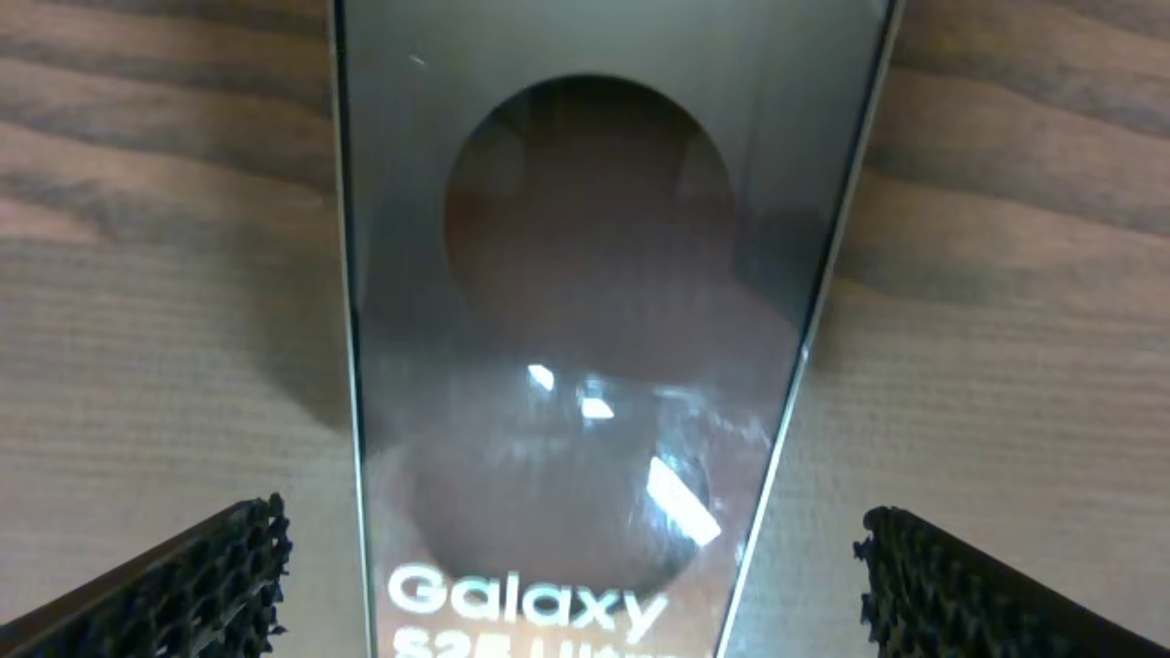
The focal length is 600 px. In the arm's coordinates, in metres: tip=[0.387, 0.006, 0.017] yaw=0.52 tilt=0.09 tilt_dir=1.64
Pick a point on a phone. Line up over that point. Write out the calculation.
Phone: pixel (598, 147)
Where the gripper would land: (580, 481)
Offset right in the image ≈ 0.003 m
Offset up in the image ≈ 0.059 m
Image right, in the arm's axes = (cos(yaw), sin(yaw)) = (cos(0.52), sin(0.52)) = (0.868, 0.497)
Image up, in the arm's axes = (-sin(yaw), cos(yaw)) = (-0.497, 0.868)
Move = offset right × image right + offset up × image up = 0.003 × (0.868, 0.497) + 0.059 × (-0.497, 0.868) = (-0.027, 0.053) m
Goal = tip + move = (0.387, 0.006) + (-0.027, 0.053) = (0.360, 0.059) m
Distance to move = √((-0.027)² + 0.053²) = 0.059 m
Lined up before the move (within 0.02 m)? 0.059 ≥ 0.02, so no
